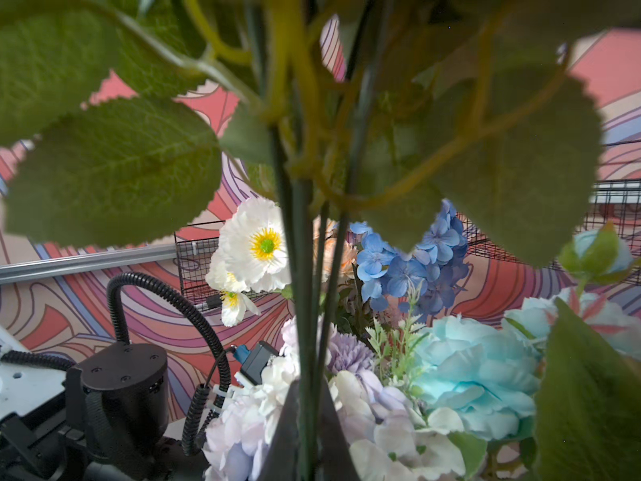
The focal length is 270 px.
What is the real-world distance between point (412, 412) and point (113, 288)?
9.25 inches

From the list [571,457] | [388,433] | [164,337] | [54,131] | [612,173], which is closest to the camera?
[54,131]

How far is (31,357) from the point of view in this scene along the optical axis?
0.239 metres

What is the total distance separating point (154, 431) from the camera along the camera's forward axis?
21.3 cm

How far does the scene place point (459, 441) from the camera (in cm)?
13.8

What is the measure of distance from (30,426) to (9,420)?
15 millimetres

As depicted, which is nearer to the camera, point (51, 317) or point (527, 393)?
point (527, 393)

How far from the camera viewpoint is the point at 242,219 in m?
0.208

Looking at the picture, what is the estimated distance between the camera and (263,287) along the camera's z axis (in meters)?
0.199

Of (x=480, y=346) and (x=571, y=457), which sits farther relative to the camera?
(x=480, y=346)

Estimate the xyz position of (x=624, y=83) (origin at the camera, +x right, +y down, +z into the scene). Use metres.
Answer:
(0.424, -0.205, 0.396)

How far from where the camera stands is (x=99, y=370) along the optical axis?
0.197 metres

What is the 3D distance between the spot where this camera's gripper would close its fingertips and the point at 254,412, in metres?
0.098

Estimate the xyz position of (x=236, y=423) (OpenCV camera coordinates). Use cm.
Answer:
(-5.4, 11.0, 17.0)

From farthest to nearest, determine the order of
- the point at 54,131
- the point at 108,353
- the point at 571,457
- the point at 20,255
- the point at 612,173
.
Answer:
the point at 20,255, the point at 612,173, the point at 108,353, the point at 571,457, the point at 54,131

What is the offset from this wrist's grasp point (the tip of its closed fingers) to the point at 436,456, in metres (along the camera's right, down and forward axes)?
(0.063, 0.050, 0.042)

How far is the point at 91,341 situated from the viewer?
1.866 feet

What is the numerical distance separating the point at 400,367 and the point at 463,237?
0.621ft

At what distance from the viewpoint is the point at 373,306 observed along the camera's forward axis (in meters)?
0.315

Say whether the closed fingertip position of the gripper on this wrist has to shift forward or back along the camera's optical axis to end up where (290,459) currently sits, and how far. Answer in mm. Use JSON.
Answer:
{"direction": "back", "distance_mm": 35}

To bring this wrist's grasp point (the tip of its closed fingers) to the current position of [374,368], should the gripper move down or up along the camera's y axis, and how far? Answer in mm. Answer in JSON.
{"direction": "down", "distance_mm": 32}

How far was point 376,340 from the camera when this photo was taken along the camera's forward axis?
20.1cm

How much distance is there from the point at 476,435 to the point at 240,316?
0.233 m

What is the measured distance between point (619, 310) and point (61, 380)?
0.430 m

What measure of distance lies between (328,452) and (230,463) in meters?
0.133

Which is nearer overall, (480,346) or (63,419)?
(480,346)

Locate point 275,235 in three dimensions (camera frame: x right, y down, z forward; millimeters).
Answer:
(-37, -4, 212)
